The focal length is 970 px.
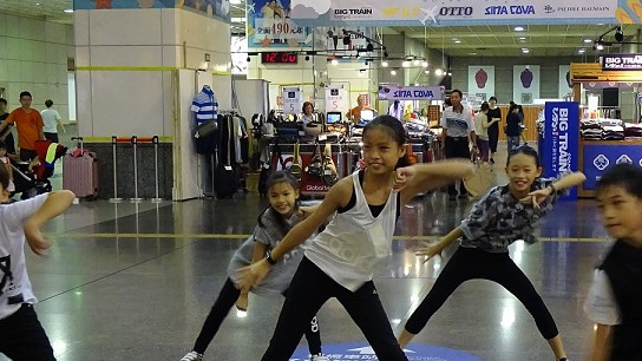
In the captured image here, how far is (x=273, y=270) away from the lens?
16.9ft

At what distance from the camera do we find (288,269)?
5256mm

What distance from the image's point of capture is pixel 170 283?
8.62 metres

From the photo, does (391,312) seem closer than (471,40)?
Yes

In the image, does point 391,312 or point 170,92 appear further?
point 170,92

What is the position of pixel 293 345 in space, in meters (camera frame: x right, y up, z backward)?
(-0.12, -0.72, -4.25)

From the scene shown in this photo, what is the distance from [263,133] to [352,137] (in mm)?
1716

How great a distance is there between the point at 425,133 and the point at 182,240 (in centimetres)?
968

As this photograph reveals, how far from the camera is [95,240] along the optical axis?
11.6m

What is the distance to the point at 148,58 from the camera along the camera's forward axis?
16310 millimetres

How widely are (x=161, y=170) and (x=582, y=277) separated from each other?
31.4ft

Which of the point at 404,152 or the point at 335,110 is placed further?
the point at 335,110

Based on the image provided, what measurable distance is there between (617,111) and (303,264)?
2551cm

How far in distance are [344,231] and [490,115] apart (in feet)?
55.1

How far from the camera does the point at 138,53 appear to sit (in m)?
16.4

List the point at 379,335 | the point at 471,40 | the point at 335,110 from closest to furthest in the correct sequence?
the point at 379,335, the point at 335,110, the point at 471,40

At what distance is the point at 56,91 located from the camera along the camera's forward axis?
124ft

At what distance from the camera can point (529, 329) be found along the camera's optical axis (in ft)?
21.9

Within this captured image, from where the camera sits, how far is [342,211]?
4.17m

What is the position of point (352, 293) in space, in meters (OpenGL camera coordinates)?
(0.14, -0.49, -4.22)

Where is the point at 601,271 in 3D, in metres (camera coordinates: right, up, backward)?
(0.92, -0.30, -3.11)

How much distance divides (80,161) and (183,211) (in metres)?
2.73

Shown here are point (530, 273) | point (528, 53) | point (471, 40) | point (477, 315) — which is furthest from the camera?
point (528, 53)
